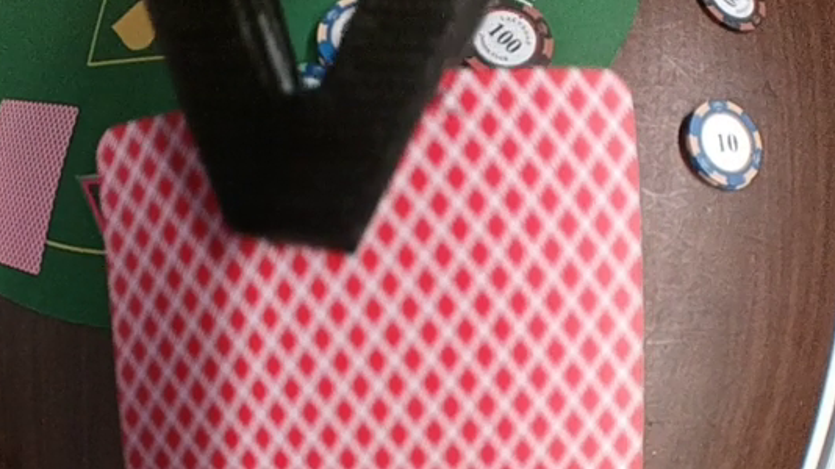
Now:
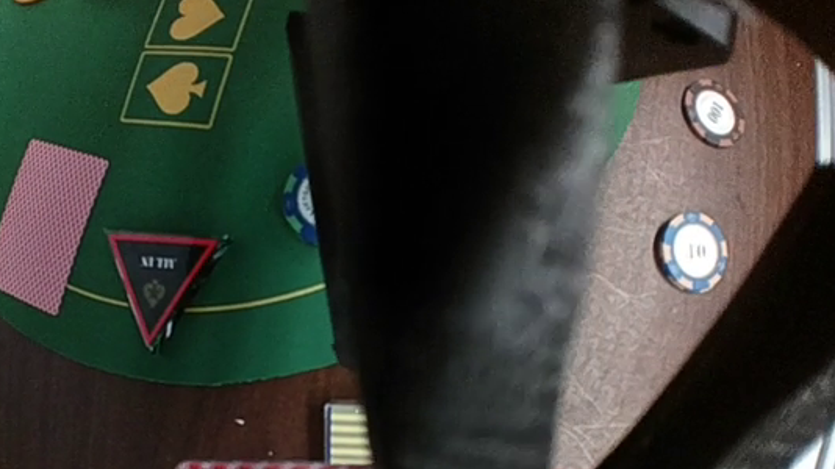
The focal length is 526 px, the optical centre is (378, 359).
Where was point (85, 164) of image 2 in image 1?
[55, 115]
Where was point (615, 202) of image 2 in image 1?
[631, 92]
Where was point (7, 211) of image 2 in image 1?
out of view
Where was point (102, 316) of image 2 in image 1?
[83, 268]
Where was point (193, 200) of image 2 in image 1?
hidden
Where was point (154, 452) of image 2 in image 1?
hidden
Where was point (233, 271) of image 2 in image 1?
hidden
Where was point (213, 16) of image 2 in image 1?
out of view
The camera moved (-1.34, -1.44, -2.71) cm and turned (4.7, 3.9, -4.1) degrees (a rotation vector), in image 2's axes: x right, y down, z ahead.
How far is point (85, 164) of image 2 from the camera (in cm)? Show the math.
Match in image 1: (55, 115)
Lens distortion: too large to triangulate
Depth by eye ~ 24.1 cm
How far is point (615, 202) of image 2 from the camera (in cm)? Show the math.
Match in image 1: (631, 92)
Lens distortion: too large to triangulate
Depth by eye ~ 23.4 cm
